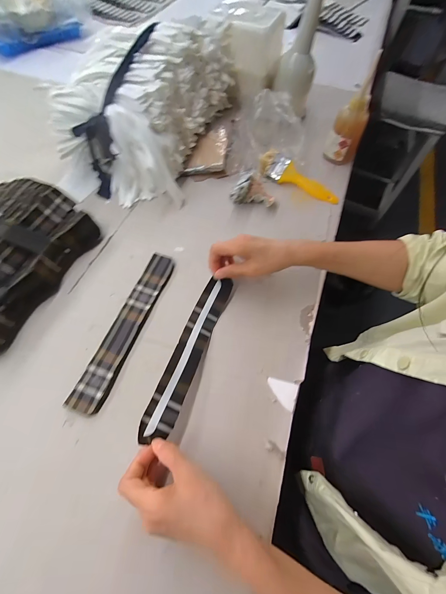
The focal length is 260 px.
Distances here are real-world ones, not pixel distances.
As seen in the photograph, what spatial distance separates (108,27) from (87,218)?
912mm

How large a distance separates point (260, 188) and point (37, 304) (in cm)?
44.3

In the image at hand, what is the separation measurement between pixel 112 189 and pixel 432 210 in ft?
5.291

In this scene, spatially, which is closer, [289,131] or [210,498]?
[210,498]

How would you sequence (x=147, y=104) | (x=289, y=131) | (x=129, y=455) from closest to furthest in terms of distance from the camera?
(x=129, y=455)
(x=147, y=104)
(x=289, y=131)

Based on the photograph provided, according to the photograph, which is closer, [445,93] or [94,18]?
[94,18]

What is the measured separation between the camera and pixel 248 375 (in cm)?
37.3

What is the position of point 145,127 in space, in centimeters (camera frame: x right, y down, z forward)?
(-13.8, -30.2, 46.9)

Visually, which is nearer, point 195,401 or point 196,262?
point 195,401

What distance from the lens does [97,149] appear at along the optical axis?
52.0cm

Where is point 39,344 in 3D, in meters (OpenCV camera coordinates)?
(-0.288, 0.075, 0.413)

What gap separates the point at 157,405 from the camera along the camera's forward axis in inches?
12.58

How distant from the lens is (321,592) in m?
0.253

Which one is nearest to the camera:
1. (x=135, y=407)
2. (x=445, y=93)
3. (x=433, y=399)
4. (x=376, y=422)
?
(x=433, y=399)

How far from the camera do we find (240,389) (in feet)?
1.186

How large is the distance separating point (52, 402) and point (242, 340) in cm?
28.5

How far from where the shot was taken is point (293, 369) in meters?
0.377

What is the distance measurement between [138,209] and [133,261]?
12.2cm

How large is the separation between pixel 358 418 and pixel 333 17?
4.104 feet

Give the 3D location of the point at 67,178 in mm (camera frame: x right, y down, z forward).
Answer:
(-329, -250, 557)

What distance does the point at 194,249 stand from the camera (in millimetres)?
478

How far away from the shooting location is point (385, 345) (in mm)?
338

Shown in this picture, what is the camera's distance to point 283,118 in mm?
532
